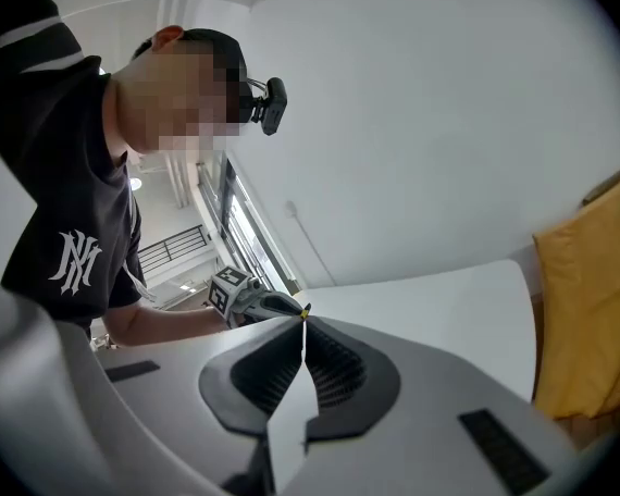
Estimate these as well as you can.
How far does point <187, 189> lie from the point of view of this shot (m)? A rough figure will do.
Answer:
~4.4 m
How far does the camera sit from point <223, 175> (m)? A rough figure will do.
Answer:
~2.2 m
Looking at this photo, what's the depth of point <322, 90> (m)? A rough figure will do.
Answer:
~0.5 m
Tell me how far into the scene point <209, 267> sits, measured from the camera. (Unit: m) A rough figure will do.
Answer:
~5.5 m
Ranking point <417, 194> and point <240, 236> by distance from the camera, which comes out farther?
Answer:
Point <240, 236>
